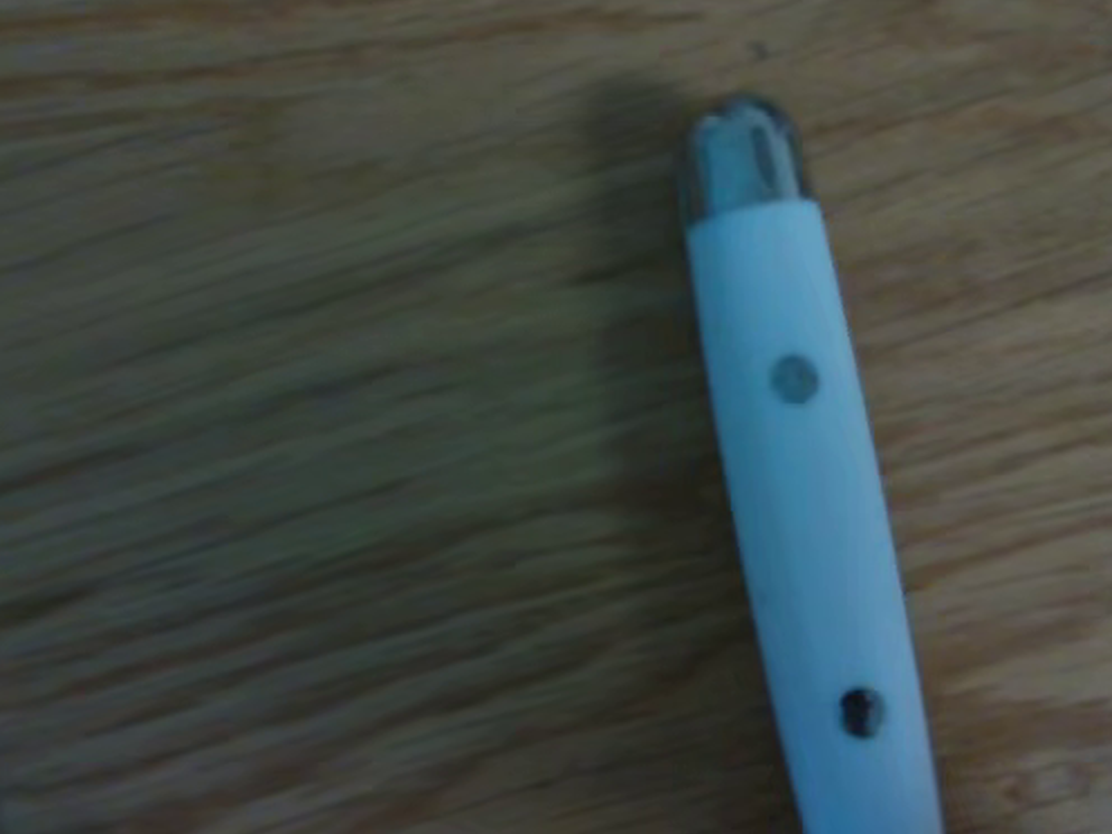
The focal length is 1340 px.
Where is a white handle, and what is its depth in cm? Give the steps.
Position in the image: (805, 577)
Endpoints: (745, 571), (893, 543)
Size in the image = sqrt((893 - 745)^2 + (571 - 543)^2) = 151 px
Real size ≈ 1.5 cm
Depth = focal length * real size / size in the image = 1340 * 1.5 / 151 = 13.3 cm
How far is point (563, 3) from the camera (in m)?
0.161
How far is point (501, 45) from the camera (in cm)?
16.0
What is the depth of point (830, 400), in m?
0.140
